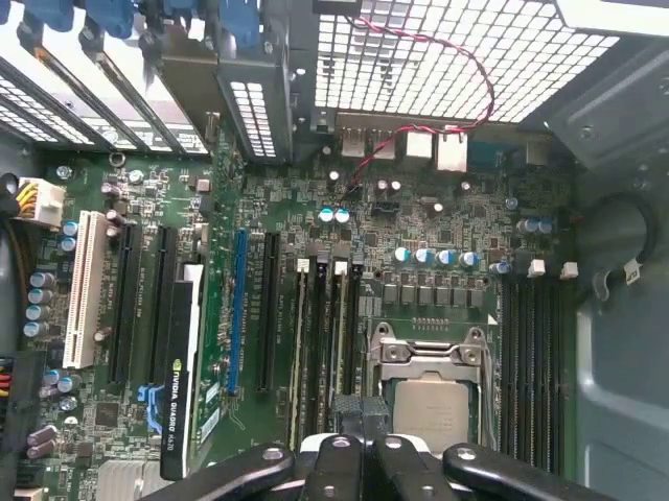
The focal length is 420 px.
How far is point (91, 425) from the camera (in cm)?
22.9
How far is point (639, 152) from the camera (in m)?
0.186
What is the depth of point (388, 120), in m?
0.226
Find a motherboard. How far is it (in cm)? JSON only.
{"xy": [254, 294], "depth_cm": 24.3}
